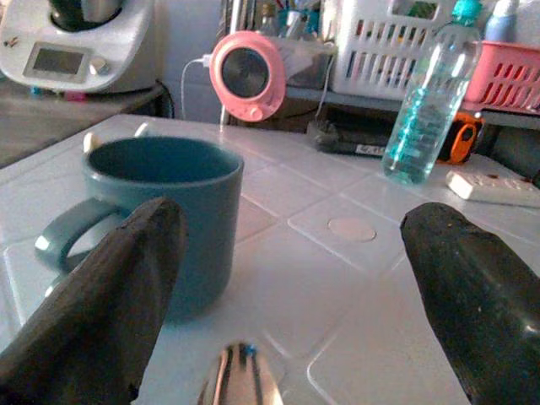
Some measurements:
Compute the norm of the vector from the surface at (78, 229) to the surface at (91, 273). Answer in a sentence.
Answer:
The 3D distance between the surface at (78, 229) and the surface at (91, 273) comes to 91 millimetres.
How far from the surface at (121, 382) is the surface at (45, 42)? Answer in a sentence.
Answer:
The distance of the surface at (45, 42) from the surface at (121, 382) is about 841 millimetres.
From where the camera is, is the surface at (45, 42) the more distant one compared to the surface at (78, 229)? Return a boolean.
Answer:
true
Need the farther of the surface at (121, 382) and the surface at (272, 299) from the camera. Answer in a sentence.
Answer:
Of the surface at (121, 382) and the surface at (272, 299), the more distant from the viewpoint is the surface at (272, 299).
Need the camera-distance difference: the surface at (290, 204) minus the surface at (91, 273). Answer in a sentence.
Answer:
The surface at (290, 204) sits deeper in the scene than the surface at (91, 273), by 295 millimetres.
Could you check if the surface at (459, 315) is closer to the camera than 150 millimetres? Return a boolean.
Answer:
true
